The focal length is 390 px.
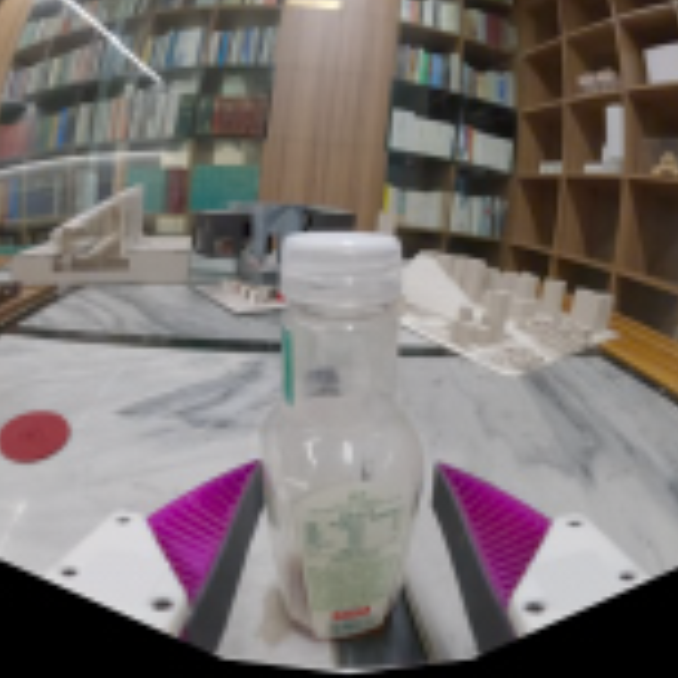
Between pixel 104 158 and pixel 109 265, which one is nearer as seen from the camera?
pixel 109 265

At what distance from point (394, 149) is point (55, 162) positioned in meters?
2.323

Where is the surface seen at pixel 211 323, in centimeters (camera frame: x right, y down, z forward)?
(-22.1, -2.6, 65.4)

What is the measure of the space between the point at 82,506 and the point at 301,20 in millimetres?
2681

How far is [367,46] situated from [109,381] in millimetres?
2488

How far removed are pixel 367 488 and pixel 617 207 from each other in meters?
2.576

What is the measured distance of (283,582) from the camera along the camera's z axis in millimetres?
160

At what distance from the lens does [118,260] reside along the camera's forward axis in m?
0.856

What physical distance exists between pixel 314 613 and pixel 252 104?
8.206ft

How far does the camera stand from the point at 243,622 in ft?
0.570

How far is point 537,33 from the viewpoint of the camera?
193.2 cm

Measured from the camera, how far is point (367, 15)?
186.8 cm

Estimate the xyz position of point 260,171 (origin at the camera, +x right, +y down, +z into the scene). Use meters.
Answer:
(-0.480, -1.010, 2.186)

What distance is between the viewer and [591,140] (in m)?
1.810

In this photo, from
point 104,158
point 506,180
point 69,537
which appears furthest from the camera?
point 506,180

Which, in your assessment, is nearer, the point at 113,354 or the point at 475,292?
the point at 113,354

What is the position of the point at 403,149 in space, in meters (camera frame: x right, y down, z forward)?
(0.407, -1.199, 2.247)

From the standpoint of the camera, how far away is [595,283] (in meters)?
2.108

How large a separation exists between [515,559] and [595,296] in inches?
37.75

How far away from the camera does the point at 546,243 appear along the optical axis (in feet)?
8.329

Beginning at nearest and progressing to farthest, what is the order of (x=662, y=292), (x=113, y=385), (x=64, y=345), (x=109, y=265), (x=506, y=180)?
(x=113, y=385) → (x=64, y=345) → (x=109, y=265) → (x=662, y=292) → (x=506, y=180)

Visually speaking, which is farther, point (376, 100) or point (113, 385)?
point (376, 100)

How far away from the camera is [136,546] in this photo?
0.084 metres
